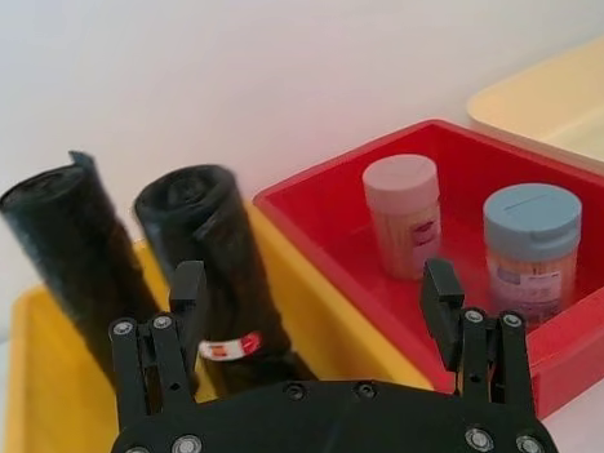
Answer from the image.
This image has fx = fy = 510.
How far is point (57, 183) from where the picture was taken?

It's roughly 26.4 cm from the lens.

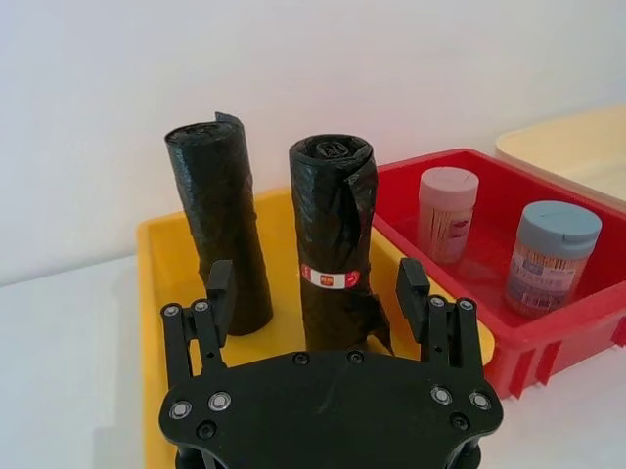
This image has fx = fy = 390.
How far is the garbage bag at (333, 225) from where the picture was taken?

It's roughly 21.4 cm from the lens.

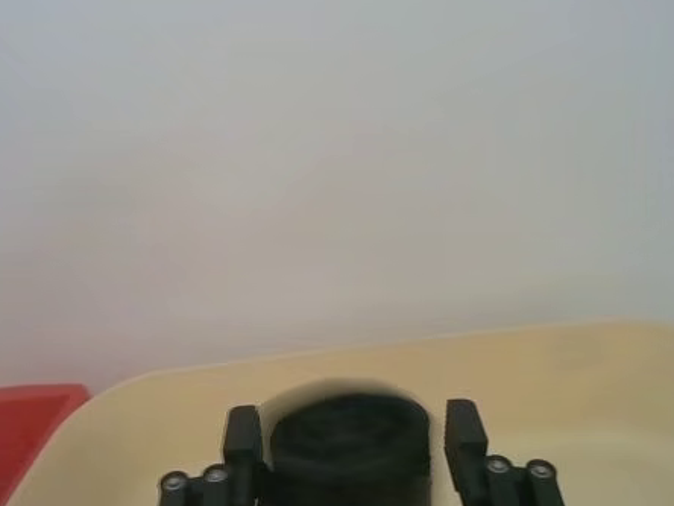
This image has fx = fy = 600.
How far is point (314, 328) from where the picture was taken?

It's roughly 43.9 cm from the lens.

